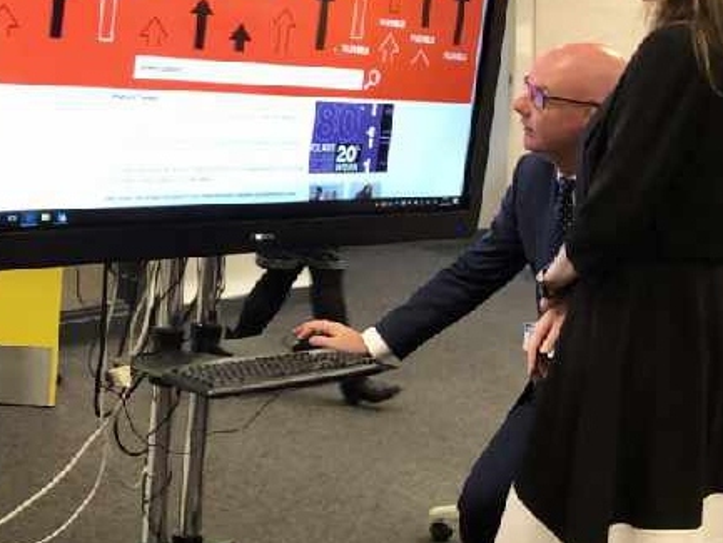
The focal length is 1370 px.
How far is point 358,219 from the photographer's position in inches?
92.3

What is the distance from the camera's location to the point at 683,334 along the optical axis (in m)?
1.77

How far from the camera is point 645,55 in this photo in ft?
5.55

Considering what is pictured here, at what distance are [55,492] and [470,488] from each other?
1.42 meters

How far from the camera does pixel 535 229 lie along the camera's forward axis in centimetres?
238

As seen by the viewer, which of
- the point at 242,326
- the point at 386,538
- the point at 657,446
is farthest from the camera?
the point at 242,326

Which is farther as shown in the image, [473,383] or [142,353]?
[473,383]

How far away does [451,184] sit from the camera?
97.2 inches

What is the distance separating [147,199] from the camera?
2.09 m

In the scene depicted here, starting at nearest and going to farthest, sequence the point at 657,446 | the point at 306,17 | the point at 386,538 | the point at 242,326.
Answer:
the point at 657,446 < the point at 306,17 < the point at 386,538 < the point at 242,326

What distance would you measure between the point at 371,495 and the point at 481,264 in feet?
4.03

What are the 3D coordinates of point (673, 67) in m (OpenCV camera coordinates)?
(0.39, -0.25, 1.67)

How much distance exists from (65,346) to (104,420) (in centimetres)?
238

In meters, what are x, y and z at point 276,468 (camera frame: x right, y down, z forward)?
(-0.22, 0.53, 3.71)

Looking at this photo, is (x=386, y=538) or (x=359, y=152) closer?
(x=359, y=152)

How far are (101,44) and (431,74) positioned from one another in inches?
24.2

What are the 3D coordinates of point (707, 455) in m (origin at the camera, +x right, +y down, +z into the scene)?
(0.48, 0.26, 1.88)

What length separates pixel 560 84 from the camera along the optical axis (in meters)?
2.10

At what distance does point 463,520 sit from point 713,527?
59cm

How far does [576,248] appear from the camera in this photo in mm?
1761

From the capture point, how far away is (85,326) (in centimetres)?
494

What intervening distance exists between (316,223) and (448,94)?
1.09 feet

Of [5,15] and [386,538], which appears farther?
[386,538]
